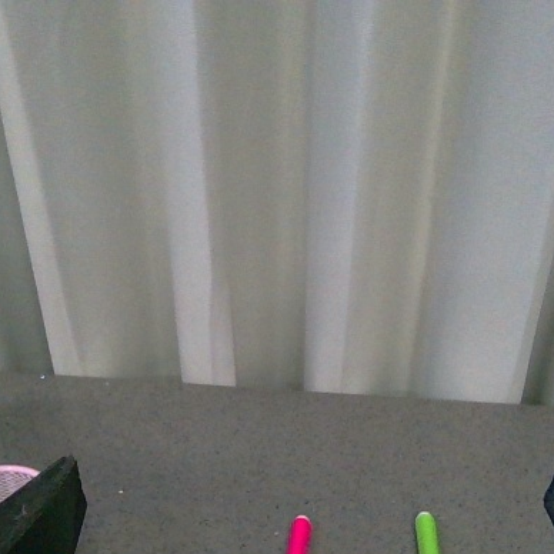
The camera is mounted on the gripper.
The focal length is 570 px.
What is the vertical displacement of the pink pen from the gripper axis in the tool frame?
Down: 284 mm
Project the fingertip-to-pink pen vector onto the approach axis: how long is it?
237 mm
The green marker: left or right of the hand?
Right
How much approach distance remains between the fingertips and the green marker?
250 mm
